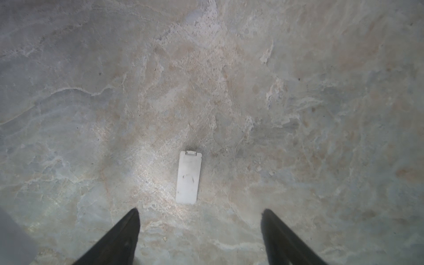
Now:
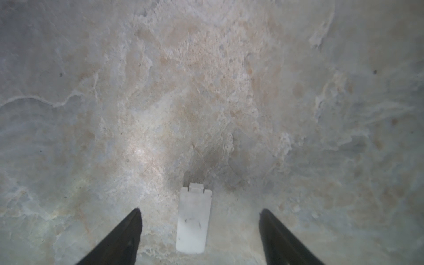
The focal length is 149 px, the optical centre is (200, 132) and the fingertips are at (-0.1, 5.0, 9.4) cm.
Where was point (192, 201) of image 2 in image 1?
[188, 161]
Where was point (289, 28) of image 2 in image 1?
[248, 52]
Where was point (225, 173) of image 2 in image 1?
[210, 144]
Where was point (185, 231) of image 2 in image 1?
[182, 185]
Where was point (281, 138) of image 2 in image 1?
[246, 119]
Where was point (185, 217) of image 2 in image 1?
[183, 173]
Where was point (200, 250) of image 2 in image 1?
[193, 201]
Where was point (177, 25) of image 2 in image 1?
[181, 47]
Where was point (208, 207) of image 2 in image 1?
[199, 166]
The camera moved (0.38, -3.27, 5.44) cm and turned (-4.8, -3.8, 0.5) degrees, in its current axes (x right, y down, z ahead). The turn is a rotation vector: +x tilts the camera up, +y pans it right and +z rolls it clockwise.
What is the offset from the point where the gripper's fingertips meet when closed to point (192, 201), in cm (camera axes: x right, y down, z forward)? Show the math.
In image 1: (188, 161)
Lens distortion: small
Without the rotation = (188, 161) rotated by (4.8, 3.8, -0.5) degrees = (198, 148)
Shift in y = 148 - 201 = -53 px
Pixels from centre = 148 - 132 = 16 px
Depth = (focal length * move down - pixels from centre * move ahead) / shift = (149 * (-3.27) - 16 * 5.44) / (-53) = (-487.23 - 87.04) / (-53) = -574.27 / (-53) = 10.8 cm
Right of the camera: about -0.6 cm
Down from the camera: about 4.7 cm
From the fingertips = (right, down, depth) - fingertips = (-0.6, 4.7, 10.8) - (-0.1, 5.0, 9.4) = (-0.5, -0.3, 1.4) cm
If I closed now, would that point be between the fingertips? maybe
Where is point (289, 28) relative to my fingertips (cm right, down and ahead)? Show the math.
In image 1: (248, 52)
Lens distortion: small
Without the rotation = (248, 52) rotated by (4.8, 3.8, -0.5) degrees = (261, 32)
Shift in x = 261 - 289 = -28 px
Pixels from centre = 261 - 200 = 61 px
Depth = (focal length * move right - pixels from centre * move ahead) / shift = (149 * 0.38 - 61 * 5.44) / (-28) = (56.62 - 331.84) / (-28) = -275.22 / (-28) = 9.8 cm
Right of the camera: about 5.9 cm
Down from the camera: about -6.4 cm
From the fingertips = (right, down, depth) - fingertips = (5.9, -6.4, 9.8) - (-0.1, 5.0, 9.4) = (6.0, -11.4, 0.4) cm
If I closed now, would that point be between the fingertips? no
